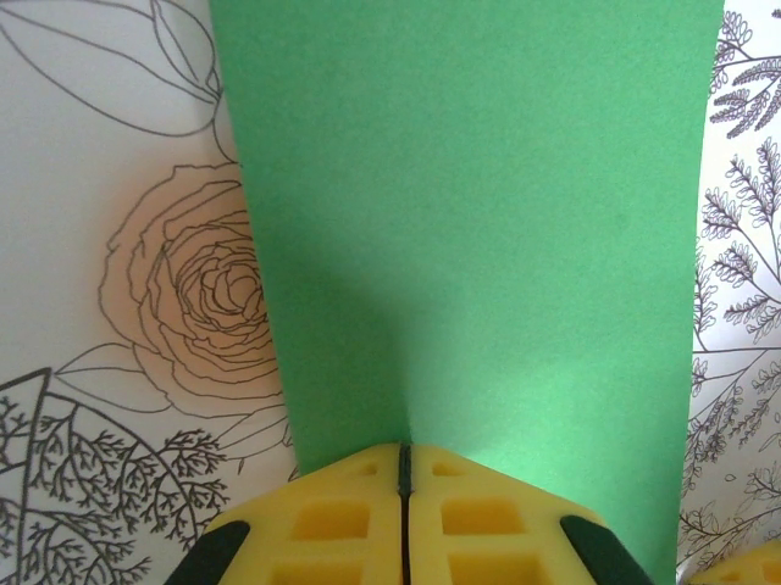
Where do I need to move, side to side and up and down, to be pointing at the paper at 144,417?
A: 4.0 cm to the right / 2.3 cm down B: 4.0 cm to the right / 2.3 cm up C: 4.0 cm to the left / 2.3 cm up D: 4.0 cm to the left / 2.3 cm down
C: 4.0 cm to the left / 2.3 cm up
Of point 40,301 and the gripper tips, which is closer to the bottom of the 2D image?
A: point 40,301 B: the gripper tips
B: the gripper tips
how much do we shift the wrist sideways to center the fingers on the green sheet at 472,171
1.2 cm to the right
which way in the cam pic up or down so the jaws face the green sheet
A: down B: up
B: up
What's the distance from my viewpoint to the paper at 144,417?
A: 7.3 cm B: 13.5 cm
A: 7.3 cm
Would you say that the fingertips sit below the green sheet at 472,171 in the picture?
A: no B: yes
B: yes
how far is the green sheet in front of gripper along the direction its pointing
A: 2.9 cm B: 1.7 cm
B: 1.7 cm
